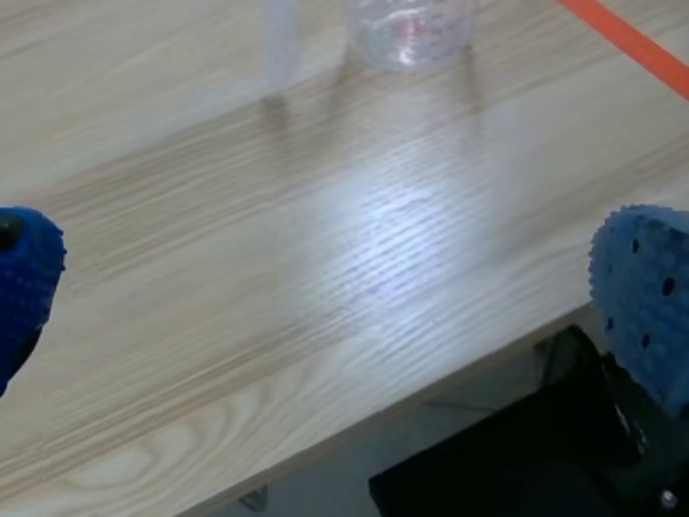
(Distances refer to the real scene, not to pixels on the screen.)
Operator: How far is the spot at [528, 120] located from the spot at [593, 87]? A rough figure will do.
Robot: Approximately 2 inches.
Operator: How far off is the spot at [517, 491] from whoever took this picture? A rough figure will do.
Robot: Its depth is about 21 inches.
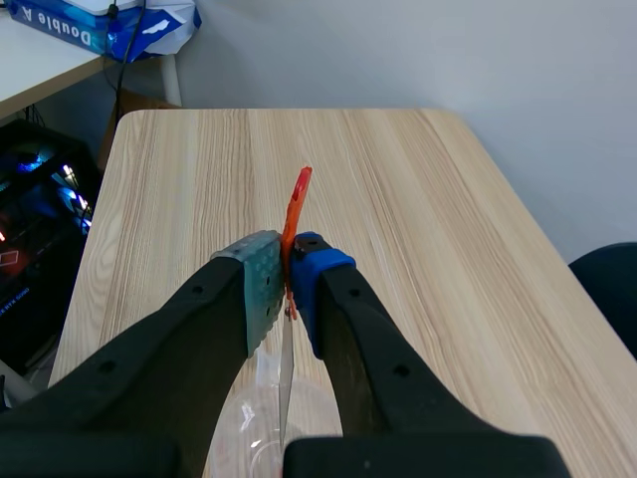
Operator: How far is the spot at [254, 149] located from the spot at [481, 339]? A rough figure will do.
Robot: Approximately 16 inches.
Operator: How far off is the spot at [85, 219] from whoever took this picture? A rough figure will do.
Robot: Its depth is about 43 inches.
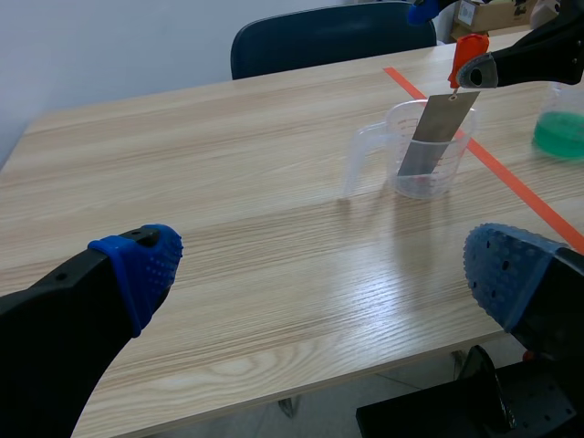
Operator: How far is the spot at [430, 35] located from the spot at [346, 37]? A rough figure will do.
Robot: Approximately 7 inches.
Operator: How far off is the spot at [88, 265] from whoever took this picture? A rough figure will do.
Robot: Its depth is about 3 inches.
